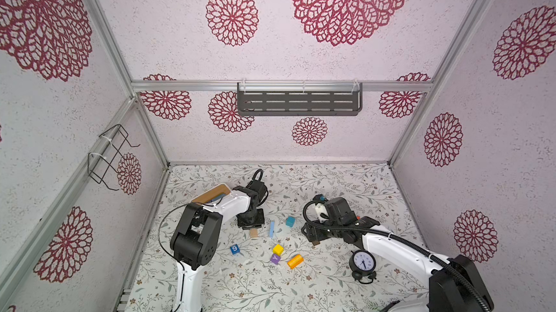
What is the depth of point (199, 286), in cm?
63.3
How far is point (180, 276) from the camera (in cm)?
58.7
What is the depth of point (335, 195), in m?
1.116
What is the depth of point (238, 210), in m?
0.691
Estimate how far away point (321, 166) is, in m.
1.229
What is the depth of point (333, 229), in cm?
72.3
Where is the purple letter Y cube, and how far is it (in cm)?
(275, 258), 90.3 cm
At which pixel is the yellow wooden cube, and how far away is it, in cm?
(278, 250), 91.6 cm
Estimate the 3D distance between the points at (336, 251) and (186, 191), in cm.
71.2
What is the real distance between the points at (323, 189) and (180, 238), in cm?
74.7
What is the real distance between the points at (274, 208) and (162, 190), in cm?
55.2
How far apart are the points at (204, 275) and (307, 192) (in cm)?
57.2
